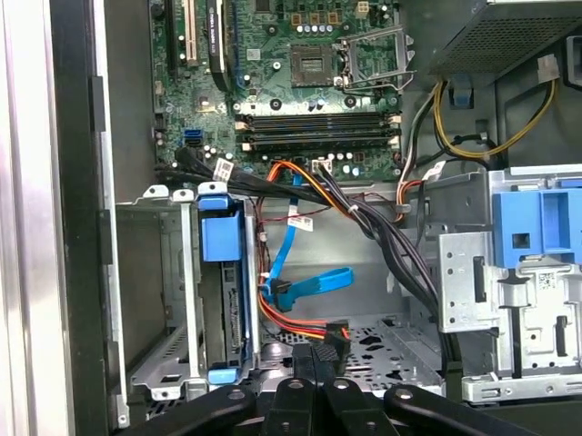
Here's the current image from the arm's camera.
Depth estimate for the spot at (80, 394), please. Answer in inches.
7.8 in

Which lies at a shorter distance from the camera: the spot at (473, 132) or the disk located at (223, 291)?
the disk located at (223, 291)

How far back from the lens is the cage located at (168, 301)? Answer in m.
0.368 m

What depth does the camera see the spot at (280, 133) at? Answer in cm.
35.4 cm

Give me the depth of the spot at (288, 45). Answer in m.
0.359 m

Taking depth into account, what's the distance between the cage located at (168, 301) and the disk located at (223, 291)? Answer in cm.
16.9 cm

